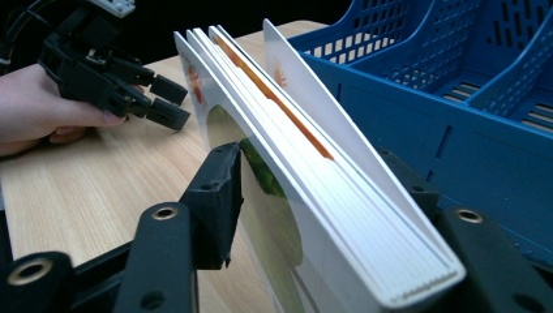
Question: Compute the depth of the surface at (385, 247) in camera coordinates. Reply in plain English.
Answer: The surface at (385, 247) sits 5.9 cm from the camera.

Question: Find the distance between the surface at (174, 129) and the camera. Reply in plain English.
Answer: In camera coordinates, the surface at (174, 129) has a depth of 30.3 cm.

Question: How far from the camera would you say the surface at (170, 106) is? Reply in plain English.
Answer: The camera sees the surface at (170, 106) at a depth of 29.1 cm.

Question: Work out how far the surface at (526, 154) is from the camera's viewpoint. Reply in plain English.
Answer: Along the camera's viewing axis, the surface at (526, 154) is 14.3 cm out.

